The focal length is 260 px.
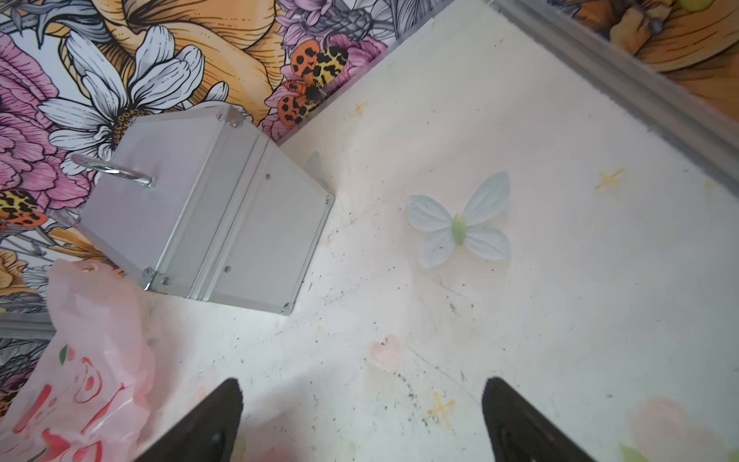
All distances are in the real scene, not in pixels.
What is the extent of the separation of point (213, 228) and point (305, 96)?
0.316 meters

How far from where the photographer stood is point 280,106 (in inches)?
17.55

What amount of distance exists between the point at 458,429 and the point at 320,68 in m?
0.482

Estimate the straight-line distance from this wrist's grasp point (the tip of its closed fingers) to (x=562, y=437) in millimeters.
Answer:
60

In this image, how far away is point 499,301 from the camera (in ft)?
0.749

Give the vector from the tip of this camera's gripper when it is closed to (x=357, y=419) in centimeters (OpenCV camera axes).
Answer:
(-0.3, 10.9, 15.9)

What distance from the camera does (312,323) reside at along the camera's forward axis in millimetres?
311

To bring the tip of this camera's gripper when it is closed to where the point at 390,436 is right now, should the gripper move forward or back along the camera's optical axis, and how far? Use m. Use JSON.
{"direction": "forward", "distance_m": 0.141}

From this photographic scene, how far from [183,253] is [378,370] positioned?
7.99 inches

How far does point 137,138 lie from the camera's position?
1.035 ft

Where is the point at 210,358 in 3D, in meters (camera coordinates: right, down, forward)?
(-0.220, 0.153, 0.375)

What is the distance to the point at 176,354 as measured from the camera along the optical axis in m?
0.414

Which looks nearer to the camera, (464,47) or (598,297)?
(598,297)

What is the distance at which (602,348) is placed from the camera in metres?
0.189

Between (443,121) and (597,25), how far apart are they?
20.2 centimetres

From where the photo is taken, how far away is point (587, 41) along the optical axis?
1.010 feet

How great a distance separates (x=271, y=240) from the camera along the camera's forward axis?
28.2cm

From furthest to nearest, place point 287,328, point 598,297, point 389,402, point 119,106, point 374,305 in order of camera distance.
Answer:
point 119,106 → point 287,328 → point 374,305 → point 389,402 → point 598,297

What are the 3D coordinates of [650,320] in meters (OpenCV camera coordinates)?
(0.204, 0.050, 0.183)

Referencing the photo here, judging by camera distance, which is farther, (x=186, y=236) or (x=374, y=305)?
(x=374, y=305)

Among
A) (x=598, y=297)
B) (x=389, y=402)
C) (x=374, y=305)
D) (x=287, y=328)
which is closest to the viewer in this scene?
(x=598, y=297)

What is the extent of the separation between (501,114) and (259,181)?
26.5 cm

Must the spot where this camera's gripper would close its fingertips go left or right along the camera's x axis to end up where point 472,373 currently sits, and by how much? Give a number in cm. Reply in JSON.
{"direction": "right", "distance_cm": 9.5}

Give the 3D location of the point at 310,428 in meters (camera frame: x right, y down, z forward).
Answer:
(-0.055, 0.180, 0.273)

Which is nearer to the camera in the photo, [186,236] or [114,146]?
[186,236]

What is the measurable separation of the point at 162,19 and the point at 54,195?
0.355 metres

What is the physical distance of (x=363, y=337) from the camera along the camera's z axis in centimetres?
27.6
